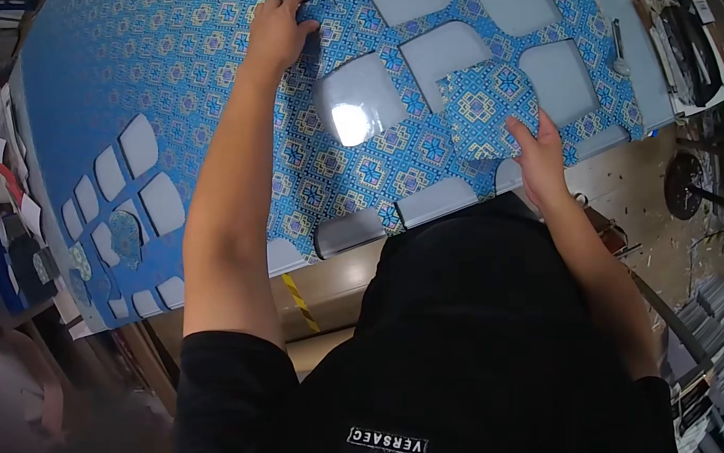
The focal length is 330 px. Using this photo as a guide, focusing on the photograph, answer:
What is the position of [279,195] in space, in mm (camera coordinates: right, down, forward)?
(-138, -53, 535)

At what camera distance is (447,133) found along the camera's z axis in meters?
0.452

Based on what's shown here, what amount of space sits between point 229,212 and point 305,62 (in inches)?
11.71

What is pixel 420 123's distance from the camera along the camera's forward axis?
1.503 feet

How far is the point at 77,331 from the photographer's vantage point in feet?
3.112

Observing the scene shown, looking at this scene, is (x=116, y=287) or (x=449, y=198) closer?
(x=449, y=198)

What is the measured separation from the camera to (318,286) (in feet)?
5.461

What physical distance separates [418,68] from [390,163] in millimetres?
154

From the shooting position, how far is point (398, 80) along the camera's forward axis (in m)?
0.443

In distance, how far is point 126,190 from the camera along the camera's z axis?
614mm

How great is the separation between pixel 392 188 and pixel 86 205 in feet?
2.740

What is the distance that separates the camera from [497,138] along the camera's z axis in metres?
0.420

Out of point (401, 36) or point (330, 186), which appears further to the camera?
point (330, 186)

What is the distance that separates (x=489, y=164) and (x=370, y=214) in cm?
20.3

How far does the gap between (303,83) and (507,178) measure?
35.1 centimetres

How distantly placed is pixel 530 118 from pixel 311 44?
1.136 feet

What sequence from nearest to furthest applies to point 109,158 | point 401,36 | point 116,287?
point 401,36, point 109,158, point 116,287

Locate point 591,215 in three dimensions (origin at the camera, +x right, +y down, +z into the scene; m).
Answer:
(1.029, -0.052, 1.181)

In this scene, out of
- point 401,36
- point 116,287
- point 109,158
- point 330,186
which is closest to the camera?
point 401,36

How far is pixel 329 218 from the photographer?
0.533 m

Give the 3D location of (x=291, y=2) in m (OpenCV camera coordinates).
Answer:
(-0.090, -0.320, 0.373)

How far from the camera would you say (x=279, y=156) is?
0.514 m
